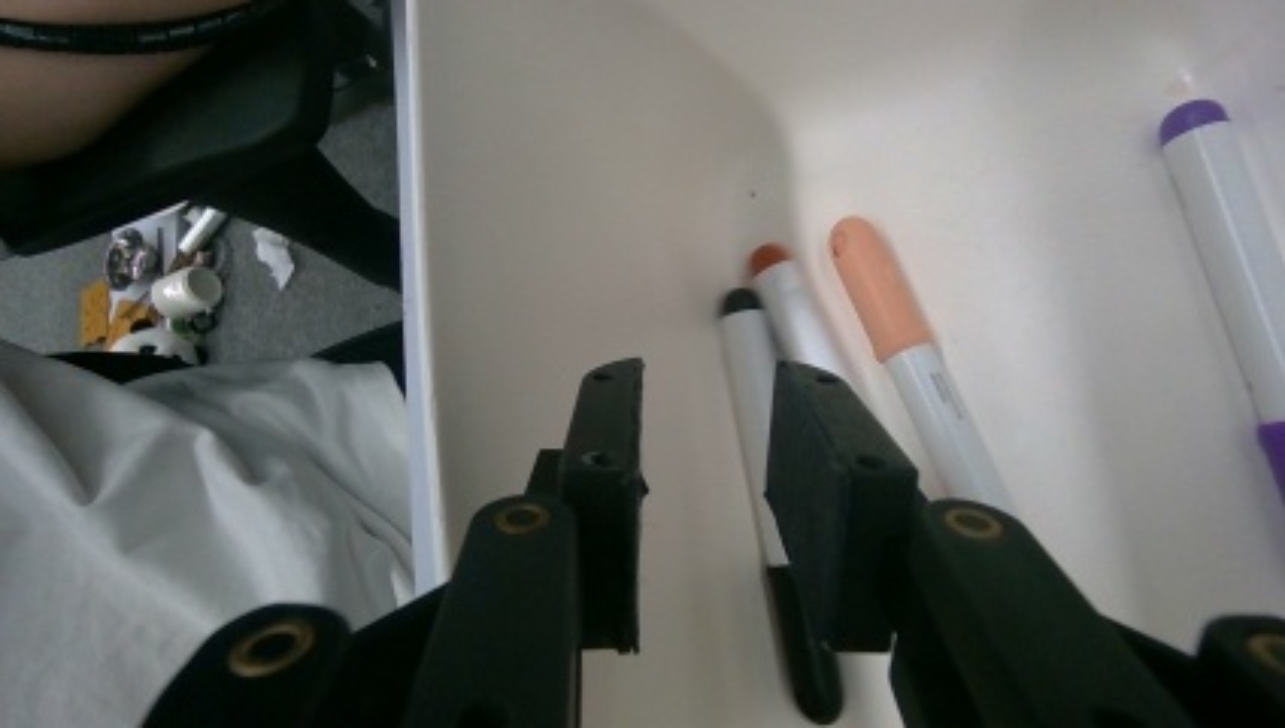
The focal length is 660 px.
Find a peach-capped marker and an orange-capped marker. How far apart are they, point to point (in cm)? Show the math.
Peach-capped marker: pixel (910, 356), depth ≈ 19.6 cm
Orange-capped marker: pixel (789, 310), depth ≈ 21.1 cm
Gap in the image plane ≈ 3.6 cm
Depth gap = 21.1 − 19.6 = 1.5 cm
Distance = √(gap in the image plane² + depth gap²) = √(3.6² + 1.5²) = 3.9 cm
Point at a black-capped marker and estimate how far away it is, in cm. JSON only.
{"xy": [747, 411], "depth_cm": 20.5}
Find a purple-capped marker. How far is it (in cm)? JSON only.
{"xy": [1234, 195], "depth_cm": 17.1}
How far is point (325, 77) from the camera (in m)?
0.307
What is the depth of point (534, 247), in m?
0.133
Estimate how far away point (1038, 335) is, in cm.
19.1
